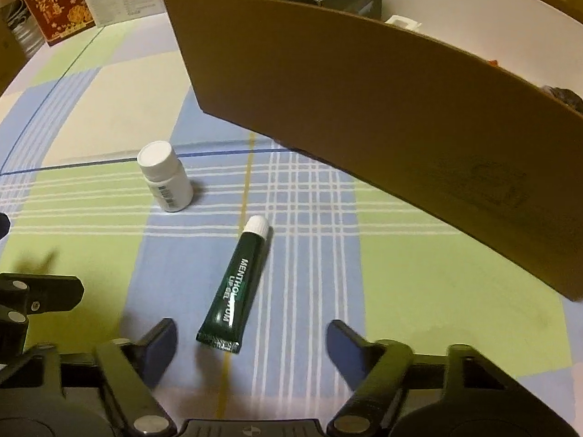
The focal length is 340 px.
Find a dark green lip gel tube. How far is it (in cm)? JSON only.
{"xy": [222, 328], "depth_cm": 18.2}
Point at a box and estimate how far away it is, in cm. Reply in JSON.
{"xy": [474, 145], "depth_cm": 13.9}
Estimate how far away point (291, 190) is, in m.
0.23
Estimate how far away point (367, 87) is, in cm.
15.8
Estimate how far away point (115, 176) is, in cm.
26.5
